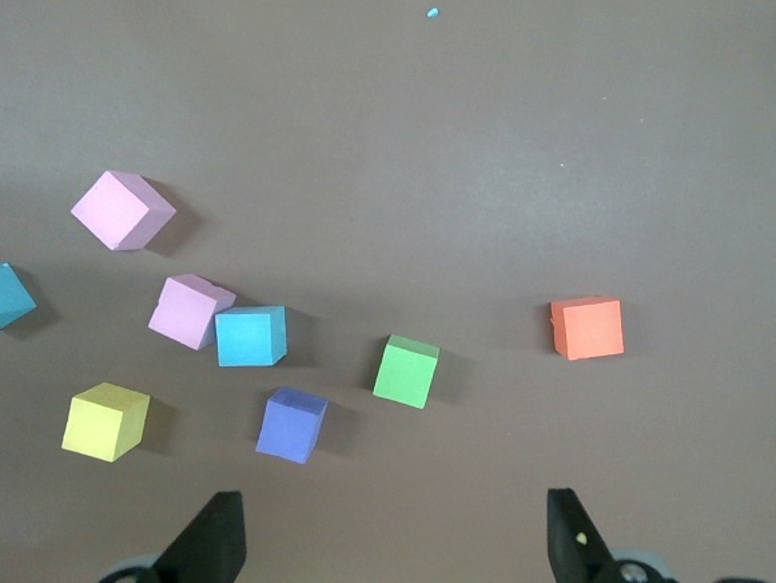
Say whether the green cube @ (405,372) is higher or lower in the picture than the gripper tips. Higher.
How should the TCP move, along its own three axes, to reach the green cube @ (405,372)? Left: 1.3cm, then down: 5.7cm, then forward: 40.0cm.
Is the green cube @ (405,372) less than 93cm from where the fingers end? Yes.
